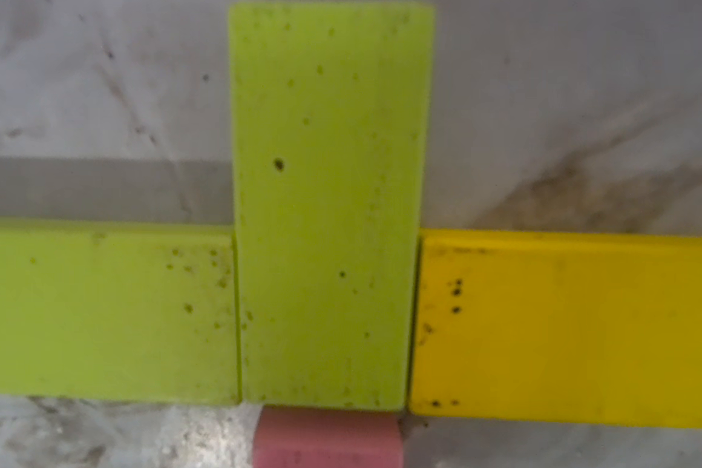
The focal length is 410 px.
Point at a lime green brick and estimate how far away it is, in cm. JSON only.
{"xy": [329, 63], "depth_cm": 5.9}
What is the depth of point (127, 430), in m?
0.10
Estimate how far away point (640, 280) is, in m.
0.06
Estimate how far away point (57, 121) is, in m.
0.08
